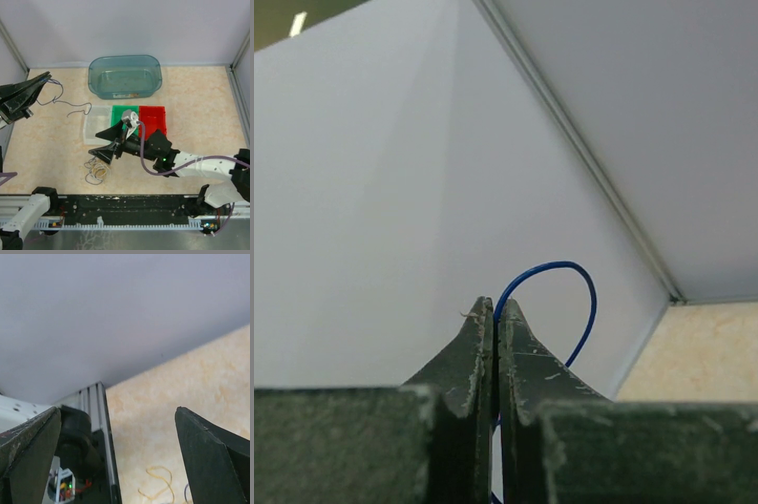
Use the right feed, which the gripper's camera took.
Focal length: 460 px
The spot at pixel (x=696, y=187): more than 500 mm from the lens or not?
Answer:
yes
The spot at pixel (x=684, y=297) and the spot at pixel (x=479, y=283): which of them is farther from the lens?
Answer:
The spot at pixel (x=684, y=297) sits farther back.
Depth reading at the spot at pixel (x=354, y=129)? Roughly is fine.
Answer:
It's 772 mm away.
